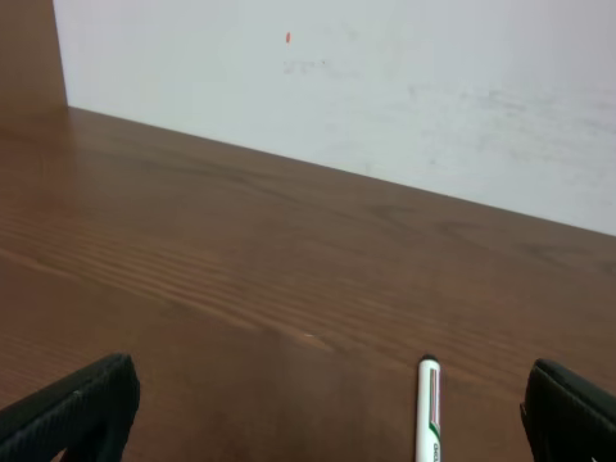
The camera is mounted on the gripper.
(1) Out of point (390, 59) and point (218, 375), which is closer in?
1: point (390, 59)
2: point (218, 375)
Solution: 2
(2) distance camera point (28, 143)
1: 55.5 cm
2: 29.6 cm
Solution: 1
(3) Find the depth of point (157, 368).
1: 28.8 cm
2: 14.9 cm
Solution: 1
(4) What is the true 3D distance from point (157, 368) to point (218, 375)?
1: 4.2 cm
2: 2.8 cm
Solution: 1
